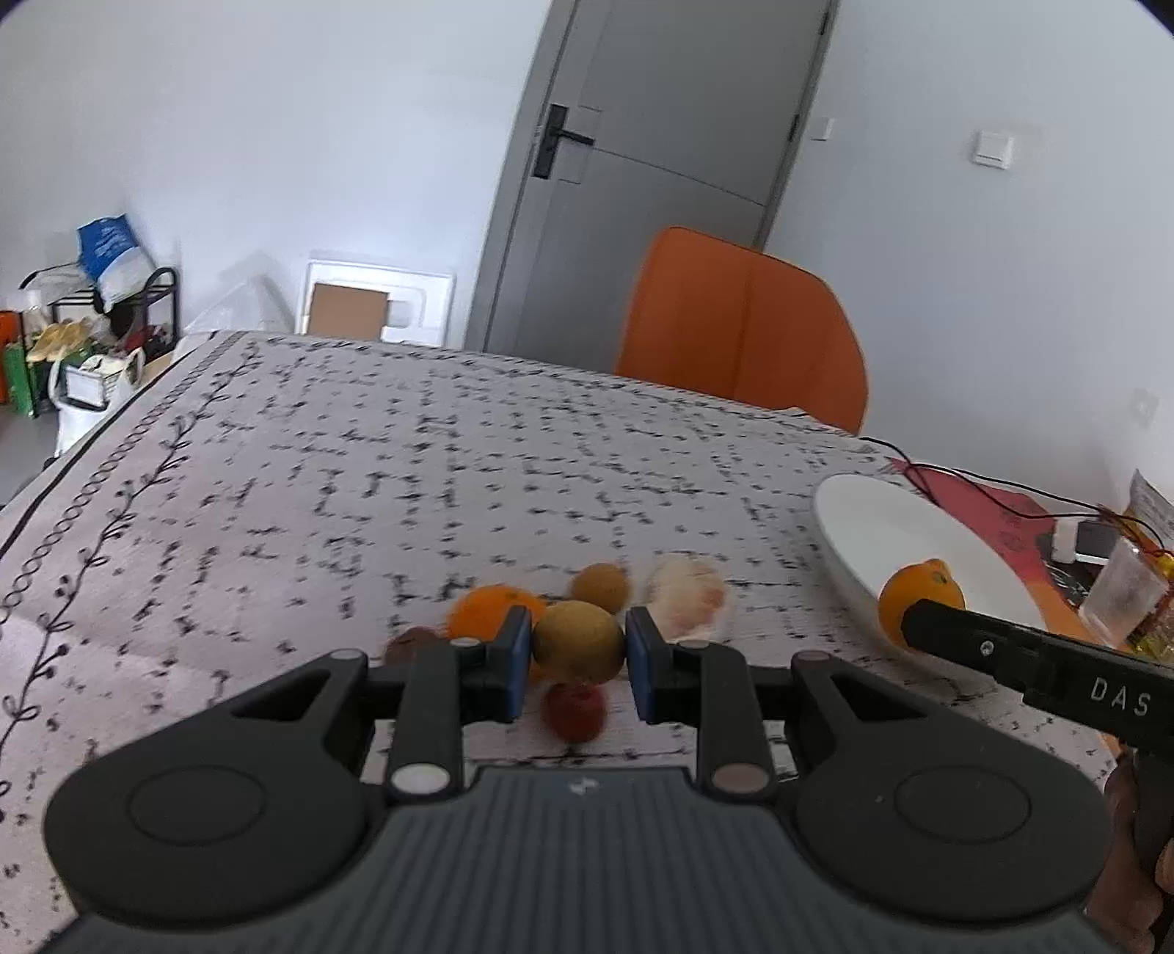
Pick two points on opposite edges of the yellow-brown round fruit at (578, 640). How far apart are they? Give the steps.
Physical span ≈ 2.1 cm
Opposite edges: (578, 601), (578, 683)
Span in pixels = 683 - 601 = 82 px
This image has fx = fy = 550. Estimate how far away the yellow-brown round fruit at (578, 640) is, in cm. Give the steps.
Distance = focal length · physical span / span in pixels = 550 · 2.1 / 82 = 14.1 cm
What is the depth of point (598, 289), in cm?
163.5
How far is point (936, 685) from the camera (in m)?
0.256
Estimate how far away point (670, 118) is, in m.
1.360
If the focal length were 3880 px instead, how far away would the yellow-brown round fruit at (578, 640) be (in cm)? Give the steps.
Distance = focal length · physical span / span in pixels = 3880 · 2.1 / 82 = 99.4 cm
